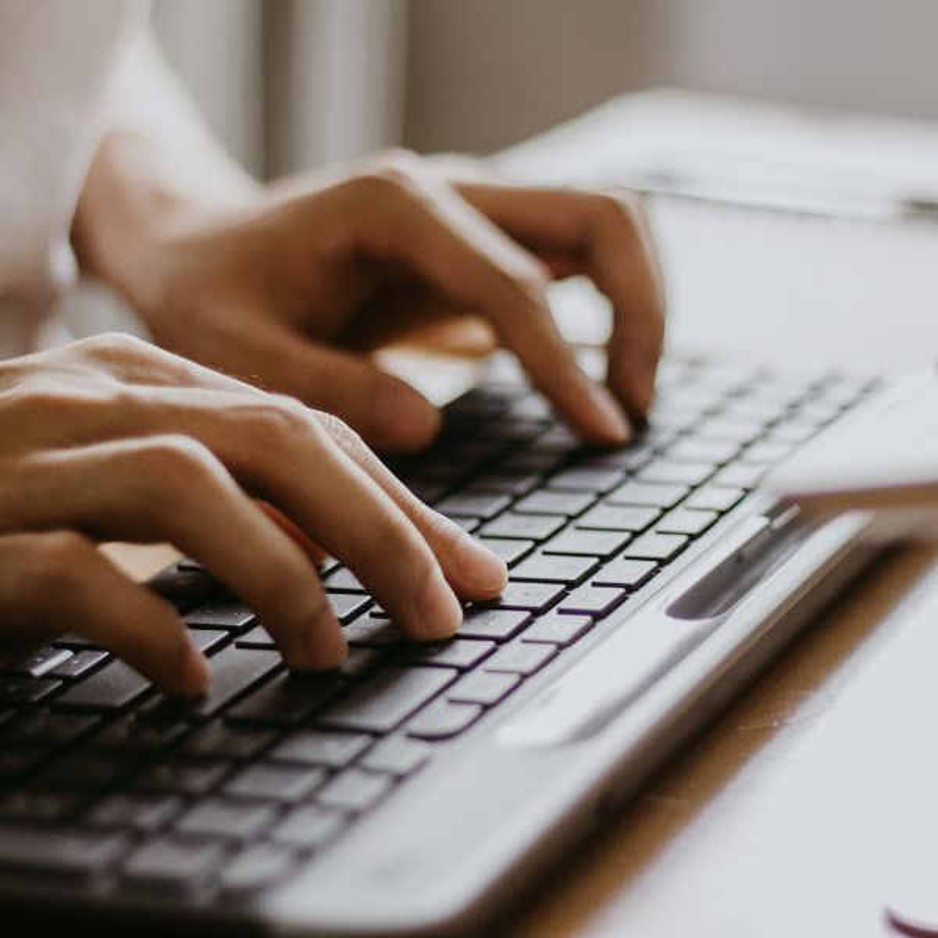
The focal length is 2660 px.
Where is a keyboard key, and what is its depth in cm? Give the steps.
Location: (386, 699)
Endpoints: (322, 726), (457, 671)
Size in pixels = sqrt((457 - 322)^2 + (726 - 671)^2) = 146 px
Actual size: about 2.9 cm
Depth = focal length * actual size / size in pixels = 2660 * 2.9 / 146 = 52.8 cm
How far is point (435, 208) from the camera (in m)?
0.757
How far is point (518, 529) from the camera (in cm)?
63.7
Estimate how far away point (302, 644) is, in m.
0.548
